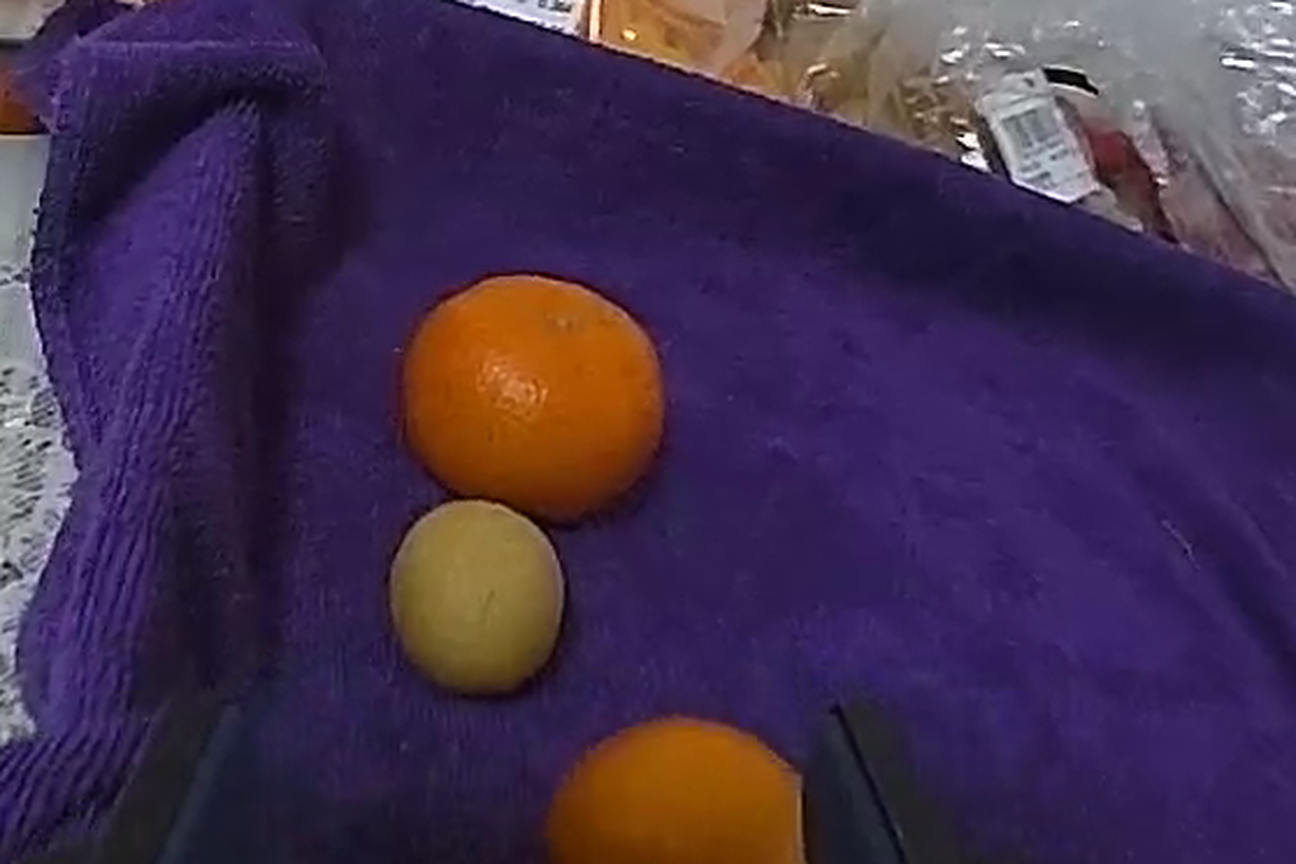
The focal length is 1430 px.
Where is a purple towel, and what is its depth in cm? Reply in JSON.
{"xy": [1011, 472], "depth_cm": 28.2}
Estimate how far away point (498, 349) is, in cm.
21.1
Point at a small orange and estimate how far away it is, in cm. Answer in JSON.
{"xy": [533, 398], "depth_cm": 20.9}
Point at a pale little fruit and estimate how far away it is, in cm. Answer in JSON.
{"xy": [468, 586], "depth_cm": 18.3}
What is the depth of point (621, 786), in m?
0.15
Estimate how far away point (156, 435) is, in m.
0.17
